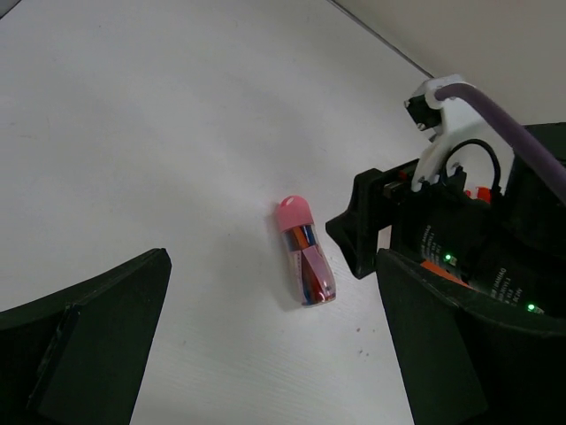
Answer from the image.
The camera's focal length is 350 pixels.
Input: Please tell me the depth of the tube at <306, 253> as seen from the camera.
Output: 40 cm
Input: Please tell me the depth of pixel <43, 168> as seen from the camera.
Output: 35 cm
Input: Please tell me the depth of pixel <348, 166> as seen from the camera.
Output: 51 cm
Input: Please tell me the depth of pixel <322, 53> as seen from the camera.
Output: 54 cm
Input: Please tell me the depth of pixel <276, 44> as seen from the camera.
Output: 51 cm
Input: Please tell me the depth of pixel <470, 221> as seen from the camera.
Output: 23 cm
